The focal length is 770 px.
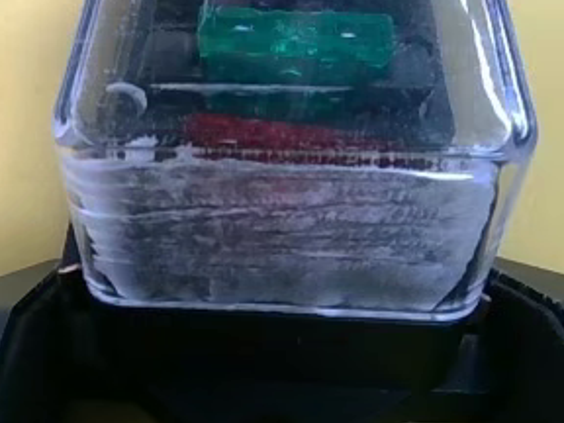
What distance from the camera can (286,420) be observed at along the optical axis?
8.2cm

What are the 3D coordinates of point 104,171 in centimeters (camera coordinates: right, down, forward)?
(-1.5, -0.4, 6.4)

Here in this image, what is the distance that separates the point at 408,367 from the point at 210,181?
0.102ft

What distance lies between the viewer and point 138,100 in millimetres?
68

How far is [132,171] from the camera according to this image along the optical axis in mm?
64

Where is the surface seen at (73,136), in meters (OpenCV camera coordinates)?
(-0.018, -0.006, 0.064)

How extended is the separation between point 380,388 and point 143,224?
33mm

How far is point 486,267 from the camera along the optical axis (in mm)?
77

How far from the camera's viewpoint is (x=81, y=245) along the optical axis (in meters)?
0.07

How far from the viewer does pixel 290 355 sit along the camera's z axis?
8.0cm

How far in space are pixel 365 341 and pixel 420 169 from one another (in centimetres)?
2.1

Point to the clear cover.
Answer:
(292, 8)

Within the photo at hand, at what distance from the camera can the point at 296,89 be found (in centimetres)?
7.2

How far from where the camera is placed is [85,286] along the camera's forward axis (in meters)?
0.08
